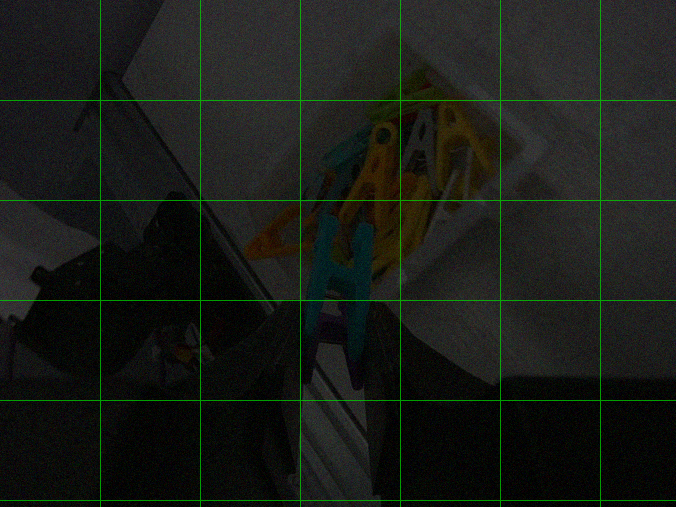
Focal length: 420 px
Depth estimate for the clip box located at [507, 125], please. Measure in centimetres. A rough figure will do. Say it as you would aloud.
Twenty centimetres.
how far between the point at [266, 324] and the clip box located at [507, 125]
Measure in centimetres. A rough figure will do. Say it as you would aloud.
Fifteen centimetres.
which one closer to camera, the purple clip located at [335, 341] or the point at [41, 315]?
The purple clip located at [335, 341].
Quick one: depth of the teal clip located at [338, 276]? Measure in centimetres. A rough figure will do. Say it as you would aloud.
Thirteen centimetres.
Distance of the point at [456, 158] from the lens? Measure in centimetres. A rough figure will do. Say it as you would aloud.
Twenty-six centimetres.
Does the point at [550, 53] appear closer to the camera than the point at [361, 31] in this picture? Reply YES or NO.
YES.
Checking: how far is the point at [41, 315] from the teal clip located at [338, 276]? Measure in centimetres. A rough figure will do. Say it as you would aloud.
Twenty-four centimetres.
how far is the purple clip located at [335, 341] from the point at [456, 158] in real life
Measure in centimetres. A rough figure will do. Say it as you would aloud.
Seventeen centimetres.
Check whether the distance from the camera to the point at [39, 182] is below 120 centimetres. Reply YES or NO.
YES.
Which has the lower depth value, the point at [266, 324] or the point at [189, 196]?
The point at [266, 324].
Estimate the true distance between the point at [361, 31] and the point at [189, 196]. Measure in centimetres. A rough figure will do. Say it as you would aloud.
Twenty-two centimetres.
